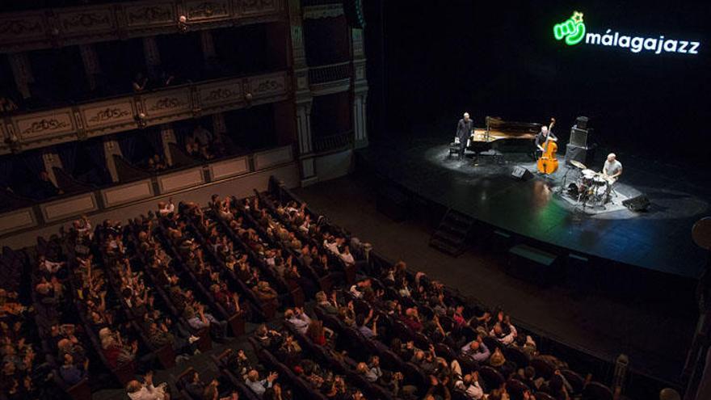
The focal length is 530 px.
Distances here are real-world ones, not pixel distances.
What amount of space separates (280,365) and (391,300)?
2.65 meters

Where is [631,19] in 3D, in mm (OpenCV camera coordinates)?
(7161, -4676, 13883)

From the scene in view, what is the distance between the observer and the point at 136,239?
1197 centimetres

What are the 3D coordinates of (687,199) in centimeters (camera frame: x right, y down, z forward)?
(762, -2, 1227)

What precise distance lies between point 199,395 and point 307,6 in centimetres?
1045

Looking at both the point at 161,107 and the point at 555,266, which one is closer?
the point at 555,266

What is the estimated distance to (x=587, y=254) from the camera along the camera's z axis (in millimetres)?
10445

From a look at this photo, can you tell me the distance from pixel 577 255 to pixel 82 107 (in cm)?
1141

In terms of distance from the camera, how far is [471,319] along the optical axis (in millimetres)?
8672

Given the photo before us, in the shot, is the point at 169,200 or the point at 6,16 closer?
the point at 6,16

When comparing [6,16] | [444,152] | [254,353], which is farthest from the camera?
[444,152]

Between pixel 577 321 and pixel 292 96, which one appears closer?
pixel 577 321

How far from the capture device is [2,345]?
833 centimetres

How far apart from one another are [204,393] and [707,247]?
6961 mm

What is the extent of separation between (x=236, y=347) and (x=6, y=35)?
8171 millimetres

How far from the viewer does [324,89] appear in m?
15.4

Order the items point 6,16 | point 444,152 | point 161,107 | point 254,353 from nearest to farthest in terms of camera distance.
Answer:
point 254,353 < point 6,16 < point 161,107 < point 444,152

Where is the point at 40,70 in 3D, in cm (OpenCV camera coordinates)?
(-774, -318, 1316)

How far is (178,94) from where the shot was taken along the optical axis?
44.7 feet

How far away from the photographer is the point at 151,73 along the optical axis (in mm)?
14469

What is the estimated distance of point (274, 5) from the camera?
1405 cm

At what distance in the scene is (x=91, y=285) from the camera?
10031mm

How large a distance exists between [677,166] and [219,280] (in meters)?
11.9
